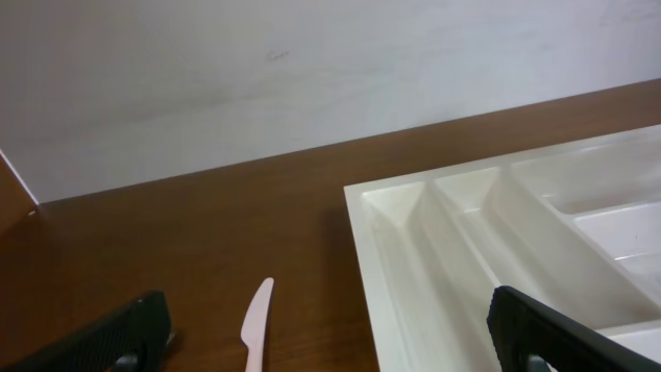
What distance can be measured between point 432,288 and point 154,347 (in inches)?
10.32

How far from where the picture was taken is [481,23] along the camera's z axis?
547 mm

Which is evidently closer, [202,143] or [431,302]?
[431,302]

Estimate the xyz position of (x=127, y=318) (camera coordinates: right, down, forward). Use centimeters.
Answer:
(-4.6, 3.0, 7.7)

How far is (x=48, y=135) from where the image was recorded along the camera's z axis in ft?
1.94

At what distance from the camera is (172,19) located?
0.52m

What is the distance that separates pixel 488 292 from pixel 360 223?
0.13m

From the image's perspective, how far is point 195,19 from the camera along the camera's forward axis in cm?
52.1

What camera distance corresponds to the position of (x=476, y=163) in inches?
14.95

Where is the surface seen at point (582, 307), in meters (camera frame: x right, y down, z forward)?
(0.195, 0.095, 0.259)

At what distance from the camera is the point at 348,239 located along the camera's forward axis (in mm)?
386

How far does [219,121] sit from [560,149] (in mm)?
508

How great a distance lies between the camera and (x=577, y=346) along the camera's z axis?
0.06 meters

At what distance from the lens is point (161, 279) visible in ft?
1.27

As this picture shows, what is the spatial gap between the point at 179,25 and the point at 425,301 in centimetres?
52.6

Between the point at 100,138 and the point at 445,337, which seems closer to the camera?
the point at 445,337

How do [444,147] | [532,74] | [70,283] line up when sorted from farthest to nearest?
[532,74] > [444,147] > [70,283]

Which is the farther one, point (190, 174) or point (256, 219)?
point (190, 174)

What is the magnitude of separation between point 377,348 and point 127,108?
57.4 centimetres

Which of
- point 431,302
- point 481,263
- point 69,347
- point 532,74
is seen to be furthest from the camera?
point 532,74

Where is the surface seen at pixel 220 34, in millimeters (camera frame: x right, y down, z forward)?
(-174, -239, 532)

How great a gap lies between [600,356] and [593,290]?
0.809 feet

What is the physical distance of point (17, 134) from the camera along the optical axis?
58.6cm
